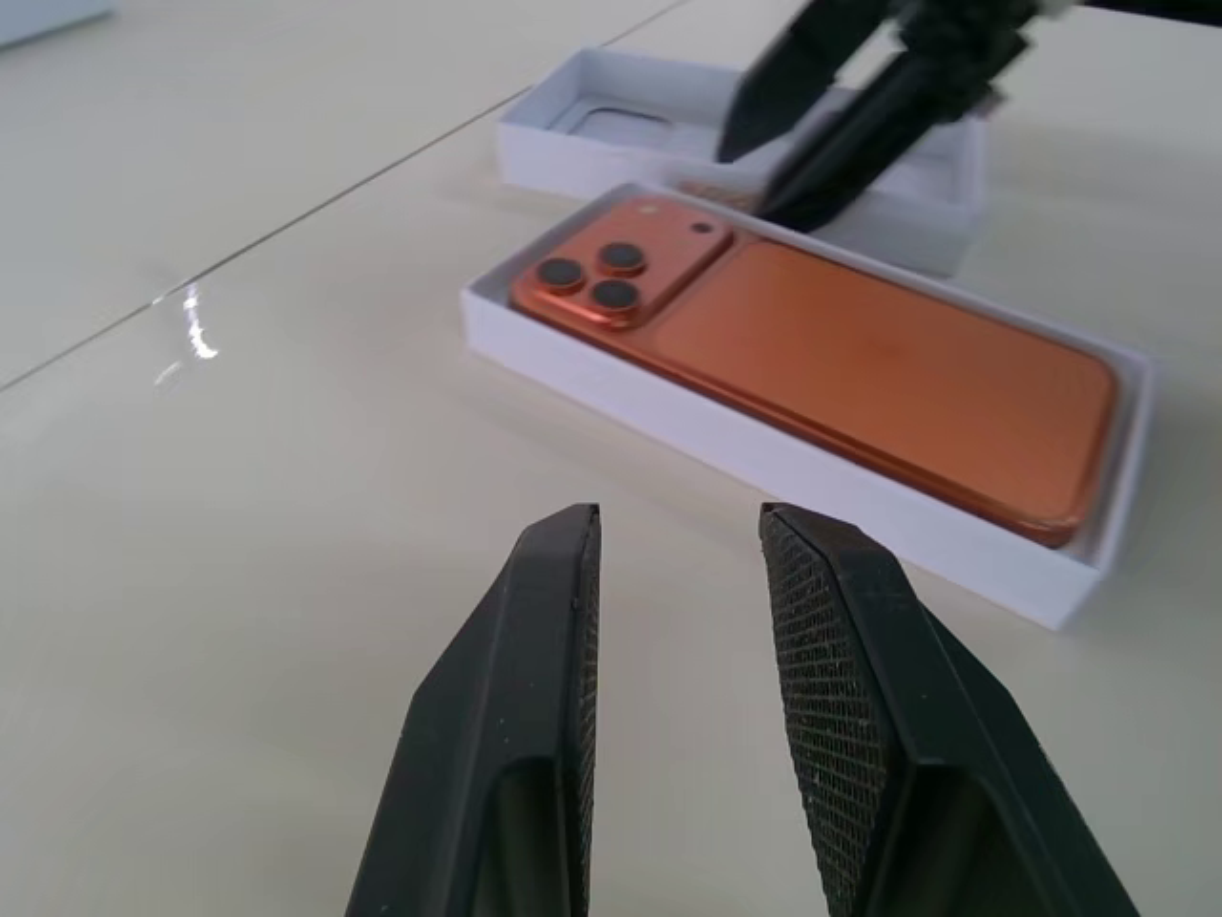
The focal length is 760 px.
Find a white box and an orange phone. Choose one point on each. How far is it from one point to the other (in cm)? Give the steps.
White box: pixel (1041, 583), depth ≈ 16.7 cm
Orange phone: pixel (965, 444), depth ≈ 18.1 cm
Gap across the image ≈ 3.3 cm
Depth gap = 18.1 − 16.7 = 1.4 cm
Straight-line distance = √(gap across the image² + depth gap²) = √(3.3² + 1.4²) = 3.6 cm
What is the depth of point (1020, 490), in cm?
17.1
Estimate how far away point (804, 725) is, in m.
0.080
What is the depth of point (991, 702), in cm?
6.3
